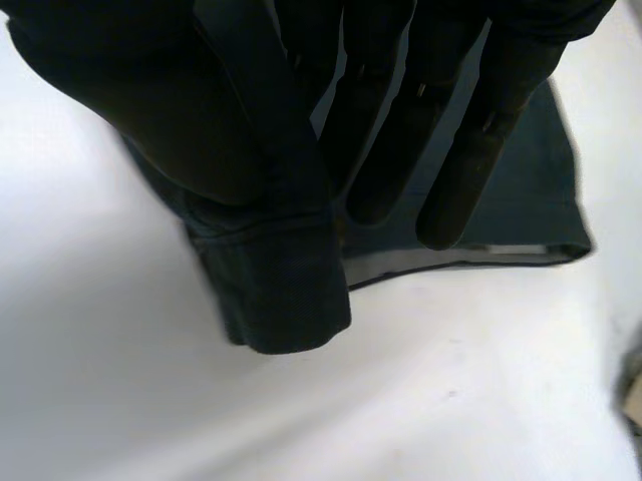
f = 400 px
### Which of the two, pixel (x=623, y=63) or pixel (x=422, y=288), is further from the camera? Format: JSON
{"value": "pixel (x=623, y=63)"}

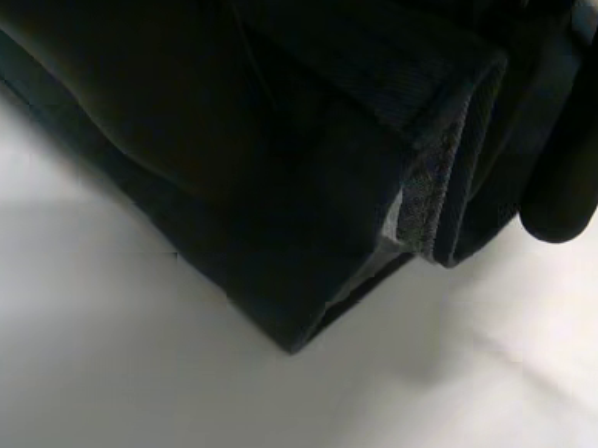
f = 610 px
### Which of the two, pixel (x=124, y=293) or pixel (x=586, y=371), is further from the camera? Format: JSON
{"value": "pixel (x=586, y=371)"}

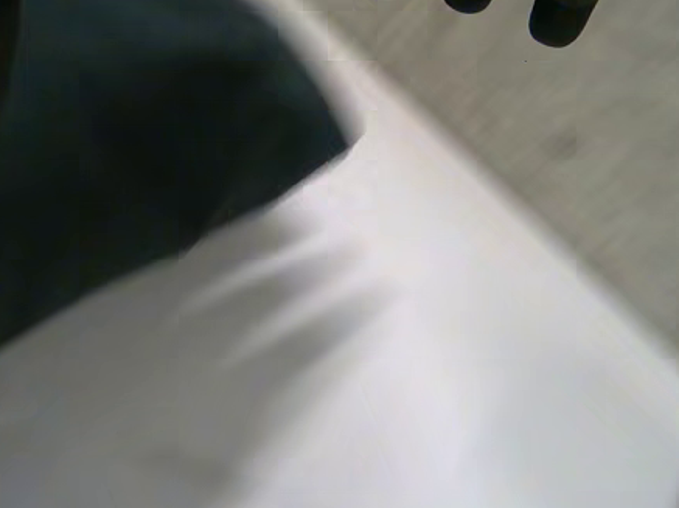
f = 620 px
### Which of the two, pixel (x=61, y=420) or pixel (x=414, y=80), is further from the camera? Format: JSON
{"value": "pixel (x=414, y=80)"}

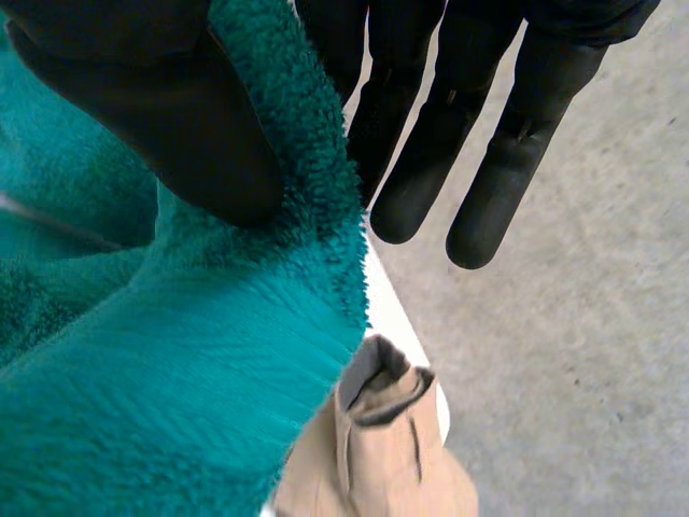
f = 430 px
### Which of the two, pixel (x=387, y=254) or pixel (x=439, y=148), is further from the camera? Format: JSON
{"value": "pixel (x=387, y=254)"}

